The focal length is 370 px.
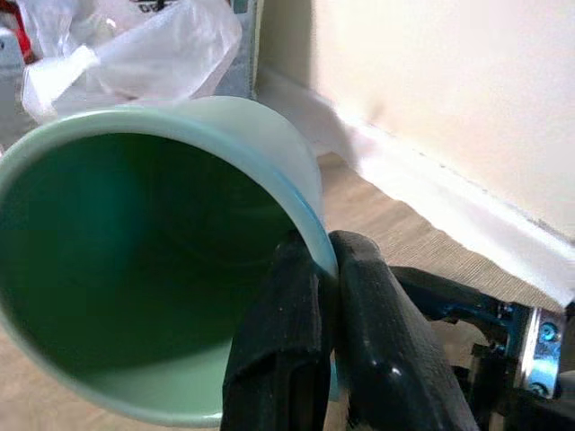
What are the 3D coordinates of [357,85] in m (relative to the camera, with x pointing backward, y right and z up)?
(-0.343, 0.064, 0.125)

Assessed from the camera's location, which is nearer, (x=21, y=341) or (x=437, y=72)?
(x=21, y=341)

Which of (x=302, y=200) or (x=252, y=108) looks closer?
(x=302, y=200)

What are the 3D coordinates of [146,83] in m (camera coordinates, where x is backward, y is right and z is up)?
(-0.231, -0.091, 0.086)

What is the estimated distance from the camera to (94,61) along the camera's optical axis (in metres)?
0.200

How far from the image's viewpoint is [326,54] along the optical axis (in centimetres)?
36.0

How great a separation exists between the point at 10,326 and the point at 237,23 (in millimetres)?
270

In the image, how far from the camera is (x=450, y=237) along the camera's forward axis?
0.947ft

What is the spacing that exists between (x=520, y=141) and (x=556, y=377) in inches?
7.12

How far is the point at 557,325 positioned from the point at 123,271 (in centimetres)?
15.4

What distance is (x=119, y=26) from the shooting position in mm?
249

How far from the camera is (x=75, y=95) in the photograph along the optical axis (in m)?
0.204

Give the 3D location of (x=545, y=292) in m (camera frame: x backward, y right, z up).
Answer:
(-0.255, 0.181, -0.053)

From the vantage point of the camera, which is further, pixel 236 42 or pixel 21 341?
pixel 236 42

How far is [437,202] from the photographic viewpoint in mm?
301

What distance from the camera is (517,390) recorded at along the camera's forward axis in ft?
0.410

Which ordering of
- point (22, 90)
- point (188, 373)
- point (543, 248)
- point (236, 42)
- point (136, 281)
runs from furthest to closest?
point (236, 42) > point (543, 248) > point (22, 90) > point (136, 281) > point (188, 373)

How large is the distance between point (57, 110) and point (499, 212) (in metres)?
0.300

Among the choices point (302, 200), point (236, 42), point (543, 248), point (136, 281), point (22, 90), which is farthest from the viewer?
point (236, 42)

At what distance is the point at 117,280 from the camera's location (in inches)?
4.95

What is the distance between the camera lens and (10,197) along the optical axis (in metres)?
0.077

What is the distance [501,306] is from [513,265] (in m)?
0.154

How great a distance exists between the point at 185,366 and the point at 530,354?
4.56 inches
